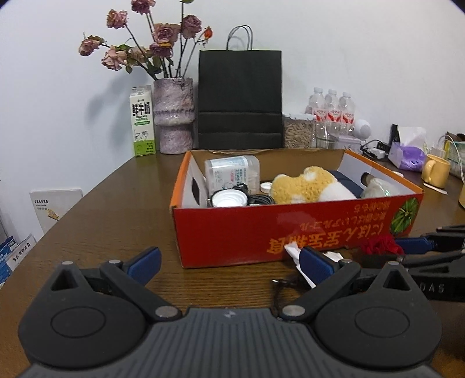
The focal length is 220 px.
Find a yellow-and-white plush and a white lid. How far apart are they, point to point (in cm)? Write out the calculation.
Yellow-and-white plush: pixel (315, 185), depth ≈ 28.3 cm
White lid: pixel (228, 197), depth ≈ 26.7 cm
Offset in the image plane ≈ 12.0 cm
Depth offset = 28.3 - 26.7 = 1.6 cm
Straight-line distance = √(offset in the image plane² + depth offset²) = √(12.0² + 1.6²) = 12.1 cm
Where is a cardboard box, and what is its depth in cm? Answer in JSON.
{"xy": [214, 236], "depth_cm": 19.7}
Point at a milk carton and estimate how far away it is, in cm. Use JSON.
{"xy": [141, 96], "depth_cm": 60.1}
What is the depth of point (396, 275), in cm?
7.3
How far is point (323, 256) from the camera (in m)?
0.114
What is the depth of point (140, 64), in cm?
52.3
